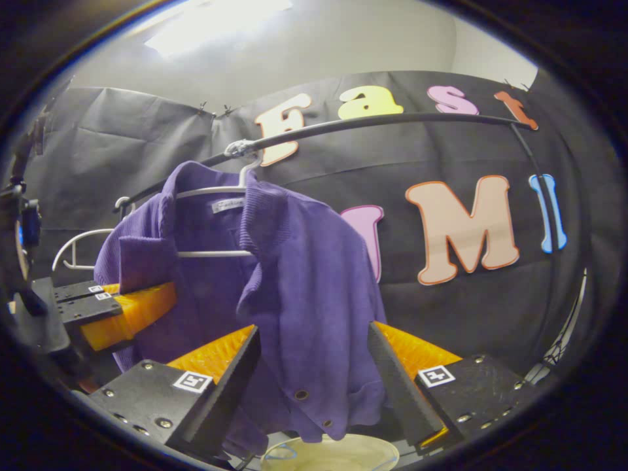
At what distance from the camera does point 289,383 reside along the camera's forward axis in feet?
0.66

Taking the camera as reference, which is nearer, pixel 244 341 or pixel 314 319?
pixel 244 341

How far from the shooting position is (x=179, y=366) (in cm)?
6.8

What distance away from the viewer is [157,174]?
0.52 metres

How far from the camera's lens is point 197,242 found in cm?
22.2

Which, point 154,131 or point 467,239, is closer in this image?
point 467,239

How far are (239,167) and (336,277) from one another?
0.63 m

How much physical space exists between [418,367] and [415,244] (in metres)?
0.48

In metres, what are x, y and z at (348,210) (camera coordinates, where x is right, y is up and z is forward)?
(0.097, 0.077, 0.568)

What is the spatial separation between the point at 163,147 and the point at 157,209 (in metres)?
0.62

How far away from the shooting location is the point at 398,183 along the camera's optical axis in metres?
0.53

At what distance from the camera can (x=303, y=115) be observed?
0.68m

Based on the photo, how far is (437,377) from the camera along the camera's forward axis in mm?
56

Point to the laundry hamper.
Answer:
[335, 454]

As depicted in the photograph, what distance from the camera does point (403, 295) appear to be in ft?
1.64

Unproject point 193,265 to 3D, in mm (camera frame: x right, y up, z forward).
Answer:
(-138, -39, 209)

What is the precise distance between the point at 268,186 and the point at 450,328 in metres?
0.60

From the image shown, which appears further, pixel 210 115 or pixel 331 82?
pixel 210 115
